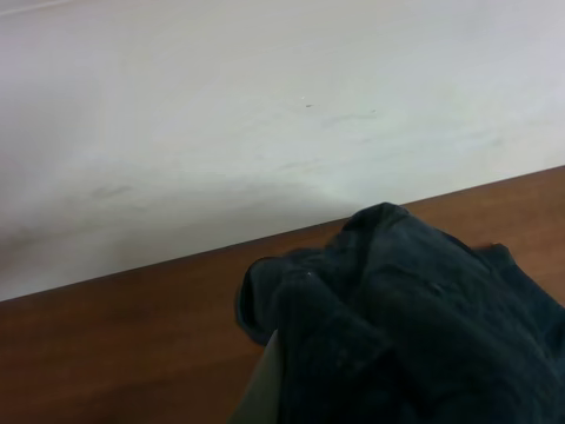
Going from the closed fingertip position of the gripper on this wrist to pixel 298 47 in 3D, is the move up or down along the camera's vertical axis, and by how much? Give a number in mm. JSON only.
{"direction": "up", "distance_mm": 164}

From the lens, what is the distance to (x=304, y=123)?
0.37m

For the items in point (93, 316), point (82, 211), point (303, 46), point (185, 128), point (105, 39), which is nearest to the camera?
point (105, 39)

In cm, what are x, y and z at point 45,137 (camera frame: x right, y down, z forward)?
(-20.0, -6.3, 33.2)

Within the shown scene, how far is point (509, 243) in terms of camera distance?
49.7cm

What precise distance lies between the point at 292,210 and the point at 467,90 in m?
0.25

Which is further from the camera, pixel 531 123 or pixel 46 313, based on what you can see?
pixel 46 313

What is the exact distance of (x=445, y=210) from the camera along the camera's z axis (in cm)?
53.5

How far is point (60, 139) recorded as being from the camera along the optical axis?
1.102ft

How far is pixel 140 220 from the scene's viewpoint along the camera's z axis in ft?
1.49

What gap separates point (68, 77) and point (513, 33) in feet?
1.22

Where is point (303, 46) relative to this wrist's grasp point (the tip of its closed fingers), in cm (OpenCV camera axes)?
(1.2, -16.5, 20.6)

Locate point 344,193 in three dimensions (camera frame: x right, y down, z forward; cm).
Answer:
(8.1, -2.4, 49.5)

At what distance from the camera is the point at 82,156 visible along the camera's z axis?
35.7cm

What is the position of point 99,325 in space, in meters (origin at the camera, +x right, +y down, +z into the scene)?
(-0.238, 0.148, 0.509)

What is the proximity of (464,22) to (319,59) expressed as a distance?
0.410 ft

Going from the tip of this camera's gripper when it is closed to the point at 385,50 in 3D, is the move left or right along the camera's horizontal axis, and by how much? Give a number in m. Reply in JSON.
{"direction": "right", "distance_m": 0.083}

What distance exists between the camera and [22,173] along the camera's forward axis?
362 millimetres

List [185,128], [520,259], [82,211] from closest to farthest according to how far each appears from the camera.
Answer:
[185,128] < [82,211] < [520,259]

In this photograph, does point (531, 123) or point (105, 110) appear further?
point (531, 123)

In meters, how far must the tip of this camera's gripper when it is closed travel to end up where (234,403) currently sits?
0.40

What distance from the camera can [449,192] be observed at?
548 mm

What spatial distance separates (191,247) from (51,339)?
0.21 metres

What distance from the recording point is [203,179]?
16.37 inches

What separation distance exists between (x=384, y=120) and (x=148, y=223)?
295 millimetres

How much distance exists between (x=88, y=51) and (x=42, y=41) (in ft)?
0.09
